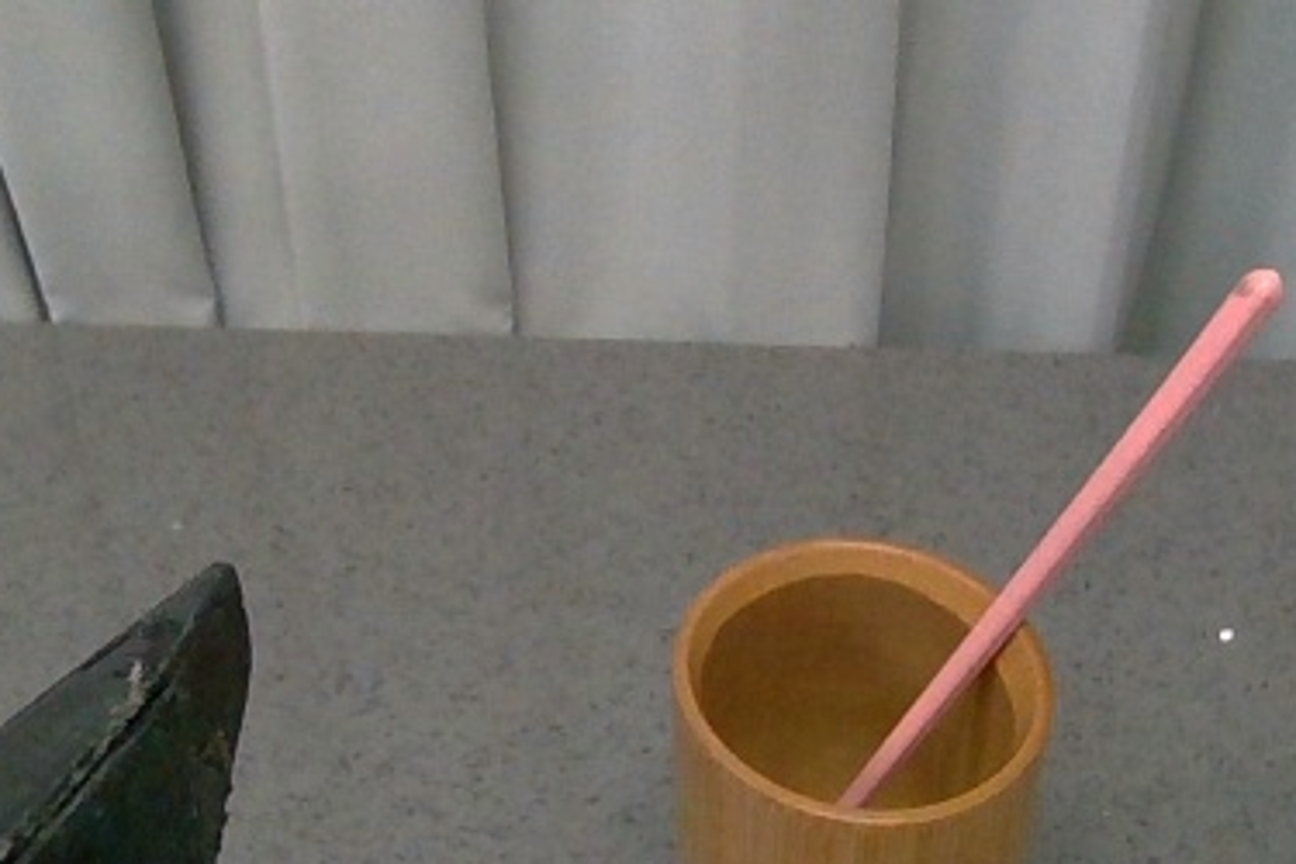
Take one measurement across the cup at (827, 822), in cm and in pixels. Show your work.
Real size ≈ 7.4 cm
Edges: (682, 822), (1031, 822)
Size in the image = 1031 − 682 = 349 px
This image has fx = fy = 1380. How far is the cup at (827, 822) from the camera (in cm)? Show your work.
Distance = focal length × real size ÷ size in the image = 1380 × 7.4 ÷ 349 = 29.3 cm
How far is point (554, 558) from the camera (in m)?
0.52
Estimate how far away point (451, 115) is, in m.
0.59
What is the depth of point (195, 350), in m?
0.63
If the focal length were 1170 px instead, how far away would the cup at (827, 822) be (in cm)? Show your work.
Distance = focal length × real size ÷ size in the image = 1170 × 7.4 ÷ 349 = 24.8 cm
